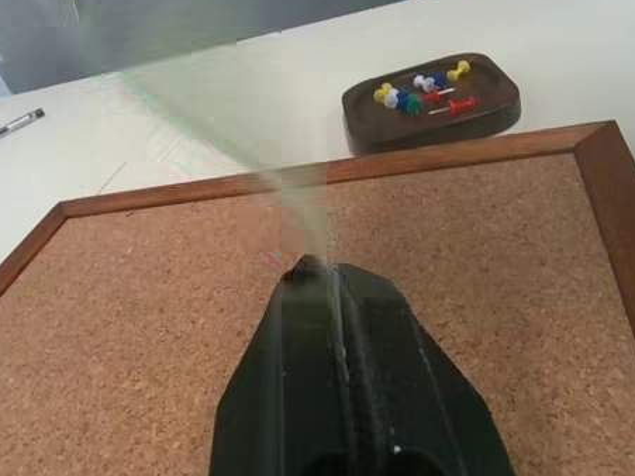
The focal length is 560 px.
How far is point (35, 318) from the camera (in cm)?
24.1
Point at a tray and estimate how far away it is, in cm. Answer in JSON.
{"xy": [492, 116], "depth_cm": 26.9}
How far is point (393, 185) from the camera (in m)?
0.24
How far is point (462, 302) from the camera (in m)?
0.17
